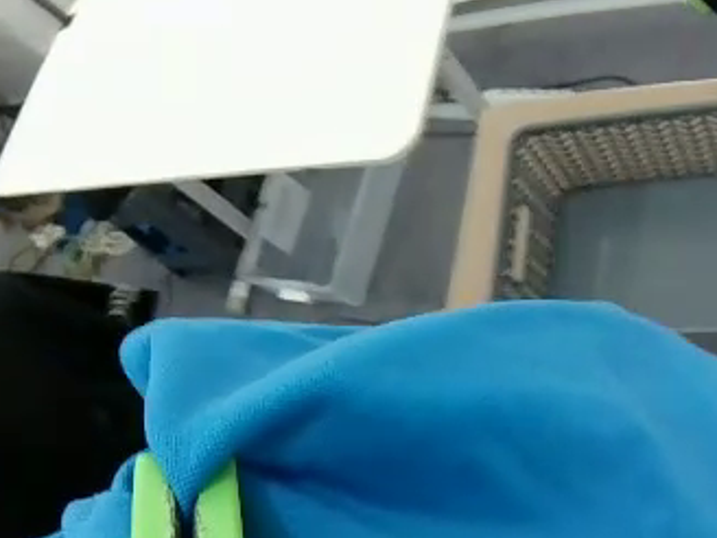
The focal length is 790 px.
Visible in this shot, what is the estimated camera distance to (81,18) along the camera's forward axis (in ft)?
5.953

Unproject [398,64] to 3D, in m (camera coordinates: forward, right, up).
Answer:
(1.127, 0.063, 0.294)

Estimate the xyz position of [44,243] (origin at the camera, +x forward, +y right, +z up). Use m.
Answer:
(3.139, -1.305, 0.108)

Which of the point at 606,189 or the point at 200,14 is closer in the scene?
the point at 606,189

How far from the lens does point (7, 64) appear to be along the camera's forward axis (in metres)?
3.380

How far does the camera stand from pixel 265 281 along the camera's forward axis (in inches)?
87.30

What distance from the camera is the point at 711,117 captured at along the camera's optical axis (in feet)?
2.289

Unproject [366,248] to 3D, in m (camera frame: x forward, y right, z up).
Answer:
(2.147, 0.022, 0.056)

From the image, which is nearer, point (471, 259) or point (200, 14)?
point (471, 259)

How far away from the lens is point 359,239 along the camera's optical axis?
211.7cm

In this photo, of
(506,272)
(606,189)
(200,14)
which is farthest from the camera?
(200,14)

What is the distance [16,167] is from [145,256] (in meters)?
1.068

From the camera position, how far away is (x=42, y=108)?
172.7 centimetres

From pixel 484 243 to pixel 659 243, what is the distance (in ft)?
0.691

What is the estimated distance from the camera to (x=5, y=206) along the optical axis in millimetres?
3242

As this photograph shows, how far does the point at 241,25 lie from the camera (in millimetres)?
1399

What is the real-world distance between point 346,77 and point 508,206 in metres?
0.486

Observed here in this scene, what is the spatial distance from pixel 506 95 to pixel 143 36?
3.298ft

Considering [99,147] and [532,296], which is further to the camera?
[99,147]

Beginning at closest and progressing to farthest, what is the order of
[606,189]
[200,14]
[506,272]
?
[506,272]
[606,189]
[200,14]

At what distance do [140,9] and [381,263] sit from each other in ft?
3.074

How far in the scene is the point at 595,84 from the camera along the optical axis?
200.4cm

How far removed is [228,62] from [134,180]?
274mm
